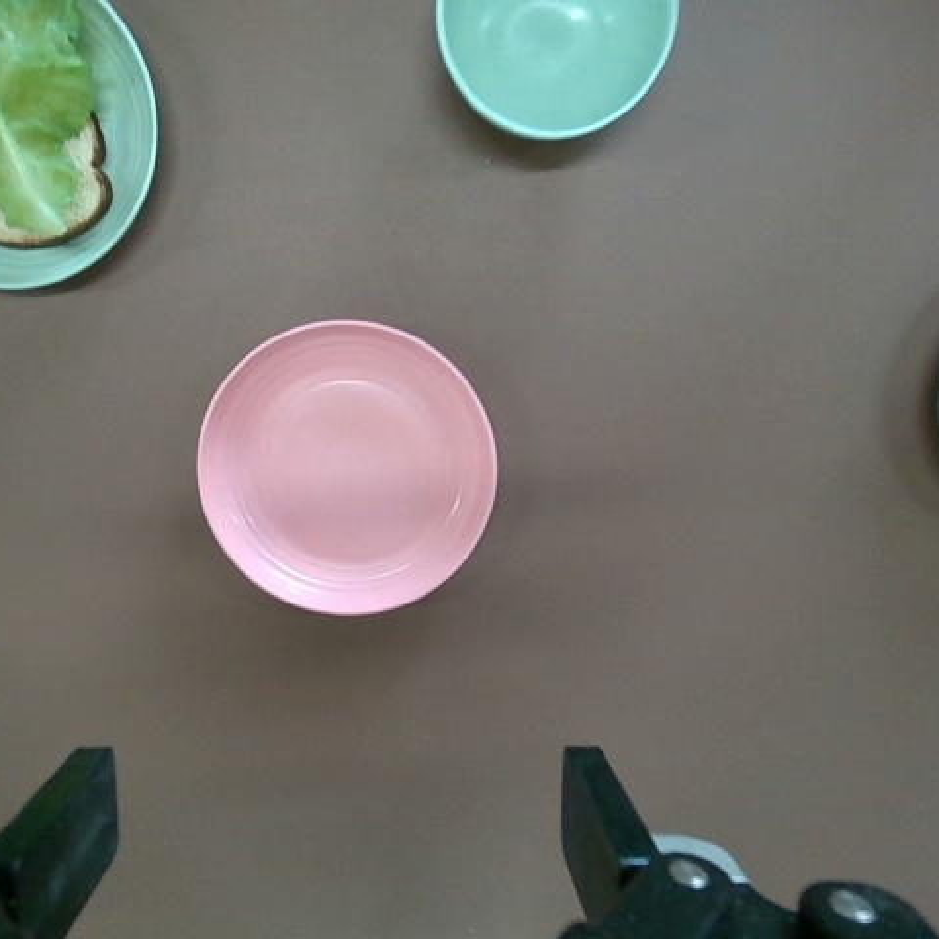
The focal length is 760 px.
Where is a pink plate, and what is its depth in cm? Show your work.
Position in the image: (345, 466)
Opposite edges: (196, 468), (497, 468)
Apparent size = 497 - 196 = 301 px
Real size: about 19.8 cm
Depth = focal length * real size / apparent size = 760 * 19.8 / 301 = 50.0 cm
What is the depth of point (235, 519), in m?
0.515
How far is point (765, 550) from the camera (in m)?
0.528
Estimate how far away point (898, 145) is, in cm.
47.8
